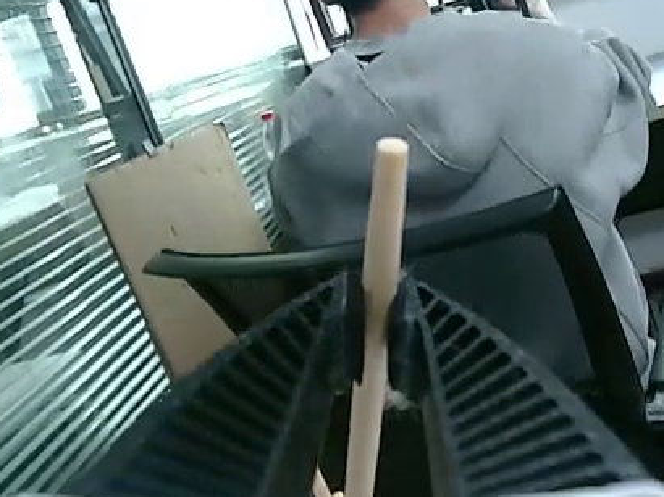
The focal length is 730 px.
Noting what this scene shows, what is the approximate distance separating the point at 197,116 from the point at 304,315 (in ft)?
5.12

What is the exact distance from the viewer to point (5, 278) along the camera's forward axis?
1056 millimetres

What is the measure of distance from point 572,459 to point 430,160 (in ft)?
2.45

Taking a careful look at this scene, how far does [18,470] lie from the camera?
1.00 m

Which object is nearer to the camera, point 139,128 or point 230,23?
point 139,128

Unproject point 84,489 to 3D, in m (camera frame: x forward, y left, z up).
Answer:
(0.088, 0.028, -0.027)

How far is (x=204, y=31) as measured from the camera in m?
1.75

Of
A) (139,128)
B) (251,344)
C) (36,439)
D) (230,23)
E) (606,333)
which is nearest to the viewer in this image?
(251,344)

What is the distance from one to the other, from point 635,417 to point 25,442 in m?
0.76

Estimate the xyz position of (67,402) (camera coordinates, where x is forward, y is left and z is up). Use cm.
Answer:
(108.7, 36.6, -21.3)

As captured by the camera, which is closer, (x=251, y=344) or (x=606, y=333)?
(x=251, y=344)

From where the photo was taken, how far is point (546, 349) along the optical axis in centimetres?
75.4

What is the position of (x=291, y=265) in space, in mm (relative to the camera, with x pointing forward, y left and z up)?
(696, 38, -16)

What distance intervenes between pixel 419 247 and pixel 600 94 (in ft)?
1.14

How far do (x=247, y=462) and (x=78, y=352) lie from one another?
1102mm

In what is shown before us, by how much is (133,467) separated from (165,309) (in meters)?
1.15

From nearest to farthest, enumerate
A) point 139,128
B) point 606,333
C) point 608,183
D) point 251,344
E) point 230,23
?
point 251,344, point 606,333, point 608,183, point 139,128, point 230,23

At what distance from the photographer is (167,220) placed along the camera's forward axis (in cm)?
126.3

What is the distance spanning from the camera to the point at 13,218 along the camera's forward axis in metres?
1.09

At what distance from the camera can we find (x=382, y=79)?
860 millimetres

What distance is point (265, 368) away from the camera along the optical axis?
10.9 centimetres

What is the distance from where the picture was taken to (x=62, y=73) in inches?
49.84

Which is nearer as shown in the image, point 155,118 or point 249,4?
point 155,118
